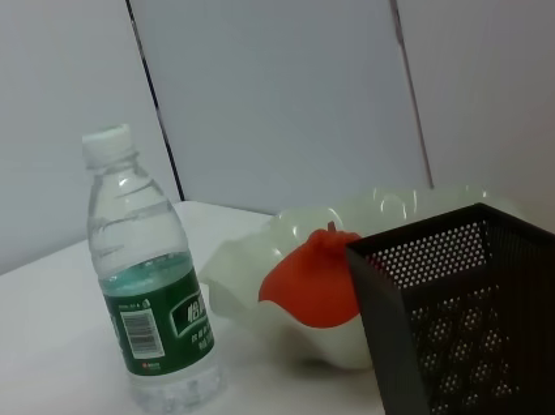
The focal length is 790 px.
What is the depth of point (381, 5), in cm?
60.6
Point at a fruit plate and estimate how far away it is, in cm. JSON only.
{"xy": [234, 274], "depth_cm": 56.9}
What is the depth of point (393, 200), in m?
0.607
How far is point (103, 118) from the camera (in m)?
0.934
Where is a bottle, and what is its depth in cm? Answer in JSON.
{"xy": [137, 242], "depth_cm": 47.0}
